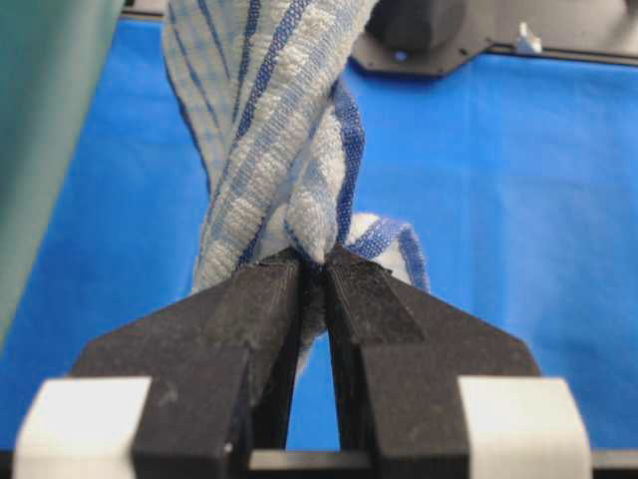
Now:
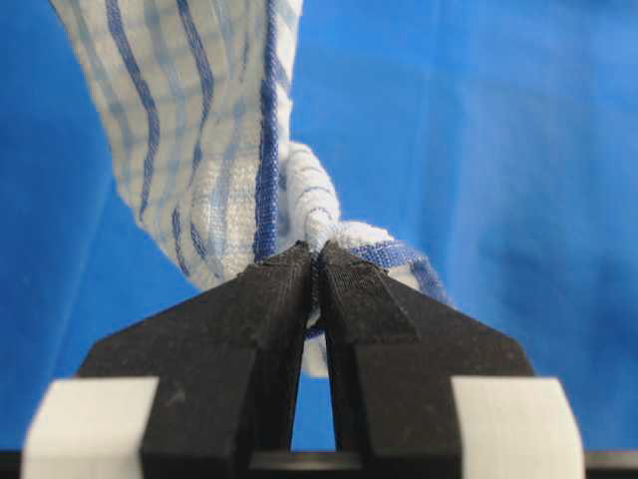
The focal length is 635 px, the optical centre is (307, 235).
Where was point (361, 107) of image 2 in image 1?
[405, 213]
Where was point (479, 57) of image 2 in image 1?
[513, 155]
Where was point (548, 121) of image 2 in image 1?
[587, 208]
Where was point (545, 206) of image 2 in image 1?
[594, 291]
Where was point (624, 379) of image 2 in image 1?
out of view
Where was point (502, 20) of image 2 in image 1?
[531, 118]
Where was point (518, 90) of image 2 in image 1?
[554, 182]
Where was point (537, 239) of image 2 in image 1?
[589, 325]
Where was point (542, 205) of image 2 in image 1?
[591, 291]
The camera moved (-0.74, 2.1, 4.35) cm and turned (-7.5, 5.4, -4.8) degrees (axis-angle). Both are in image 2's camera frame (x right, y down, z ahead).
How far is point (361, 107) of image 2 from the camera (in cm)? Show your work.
Same point in image 1: (405, 213)
Lens distortion: small
Without the rotation = (405, 213) rotated by (7.5, -5.4, 4.8) degrees = (350, 135)
Parallax in y = 135 - 107 = 28 px
Pixels from centre = 135 - 235 = -100 px
Depth = (focal length × move down - pixels from centre × move ahead) / parallax = (635 × 2.1 - (-100) × 4.35) / 28 = (1333.5 - (-435)) / 28 = 1768.5 / 28 = 63.2 cm
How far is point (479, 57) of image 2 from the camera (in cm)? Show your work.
Same point in image 1: (513, 155)
Lens distortion: small
Without the rotation = (513, 155) rotated by (7.5, -5.4, 4.8) degrees = (462, 87)
Parallax in y = 87 - 57 = 30 px
Pixels from centre = 87 - 235 = -148 px
Depth = (focal length × move down - pixels from centre × move ahead) / parallax = (635 × 2.1 - (-148) × 4.35) / 30 = (1333.5 - (-643.8)) / 30 = 1977.3 / 30 = 65.9 cm
